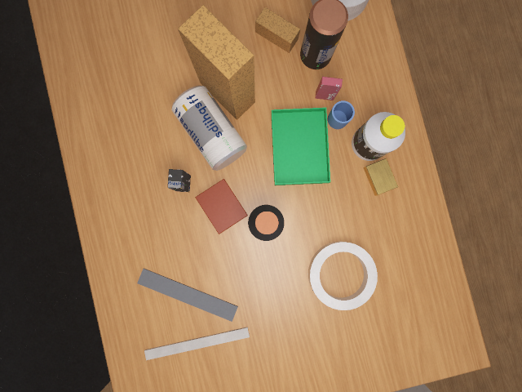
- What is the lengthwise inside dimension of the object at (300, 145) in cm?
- 11.9cm
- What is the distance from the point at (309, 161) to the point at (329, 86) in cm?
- 12.3cm
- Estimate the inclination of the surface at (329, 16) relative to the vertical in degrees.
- 90 degrees
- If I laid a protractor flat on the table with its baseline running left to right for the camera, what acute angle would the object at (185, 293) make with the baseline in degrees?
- 22 degrees
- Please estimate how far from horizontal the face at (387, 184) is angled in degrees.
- 0 degrees
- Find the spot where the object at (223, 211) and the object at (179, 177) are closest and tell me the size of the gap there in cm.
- 1.4cm
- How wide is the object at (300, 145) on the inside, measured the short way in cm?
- 8.6cm
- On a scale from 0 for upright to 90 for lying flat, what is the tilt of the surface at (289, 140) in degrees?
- 90 degrees
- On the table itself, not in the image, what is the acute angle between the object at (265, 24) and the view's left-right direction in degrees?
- 32 degrees
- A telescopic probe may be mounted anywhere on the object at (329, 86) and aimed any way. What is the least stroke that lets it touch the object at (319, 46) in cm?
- 3.6cm
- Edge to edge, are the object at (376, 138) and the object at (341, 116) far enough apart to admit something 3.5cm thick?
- no
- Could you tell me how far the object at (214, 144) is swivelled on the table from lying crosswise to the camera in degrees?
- 55 degrees
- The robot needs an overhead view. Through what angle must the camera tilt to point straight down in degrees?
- 4 degrees
